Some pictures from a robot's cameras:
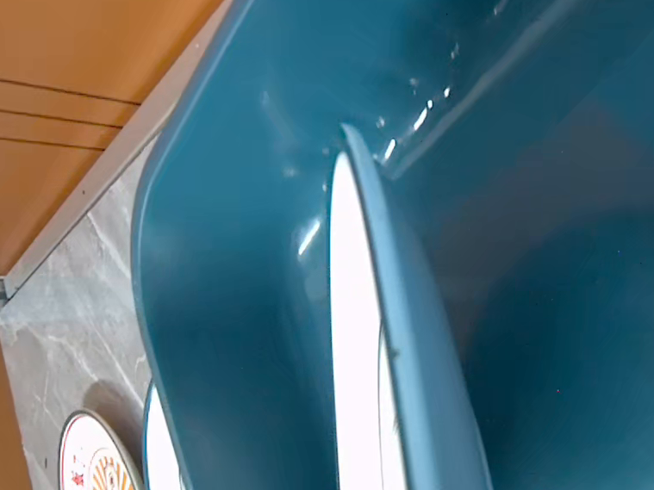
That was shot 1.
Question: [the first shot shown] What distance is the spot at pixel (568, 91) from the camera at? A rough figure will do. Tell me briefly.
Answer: The depth is 169 mm.

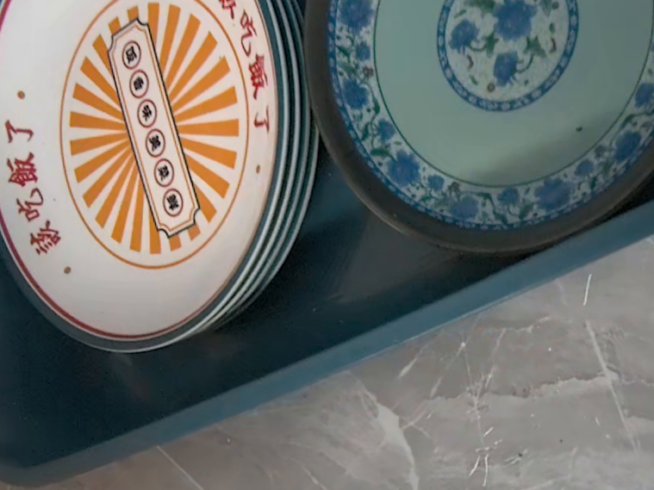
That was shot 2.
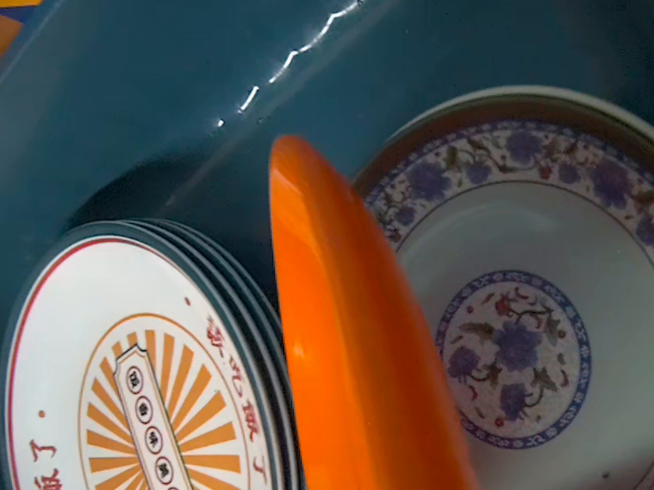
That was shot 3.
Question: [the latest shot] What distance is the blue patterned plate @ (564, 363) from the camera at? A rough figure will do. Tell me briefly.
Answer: Its depth is about 163 mm.

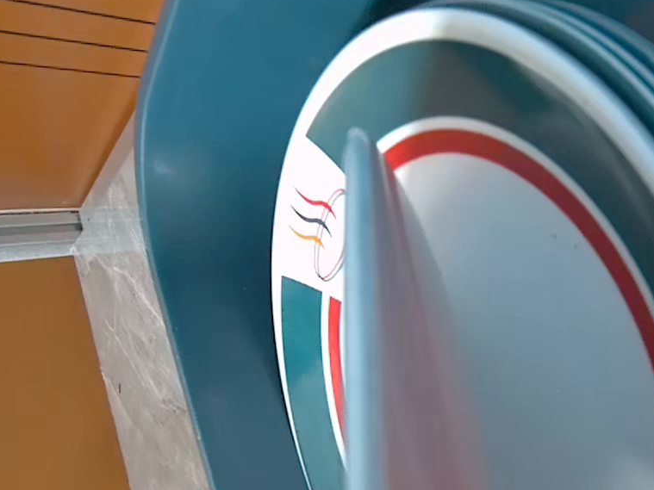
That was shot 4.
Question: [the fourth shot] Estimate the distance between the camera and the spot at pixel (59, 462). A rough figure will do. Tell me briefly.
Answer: It's roughly 725 mm from the lens.

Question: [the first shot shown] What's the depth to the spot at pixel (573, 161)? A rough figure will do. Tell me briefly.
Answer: Maybe 167 mm.

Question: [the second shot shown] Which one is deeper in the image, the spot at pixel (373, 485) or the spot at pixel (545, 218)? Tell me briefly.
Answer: Probably the spot at pixel (373, 485).

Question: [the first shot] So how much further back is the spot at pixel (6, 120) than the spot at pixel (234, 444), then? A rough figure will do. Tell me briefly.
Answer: By about 235 mm.

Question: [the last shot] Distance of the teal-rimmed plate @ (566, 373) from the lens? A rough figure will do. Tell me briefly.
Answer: Depth: 117 mm.

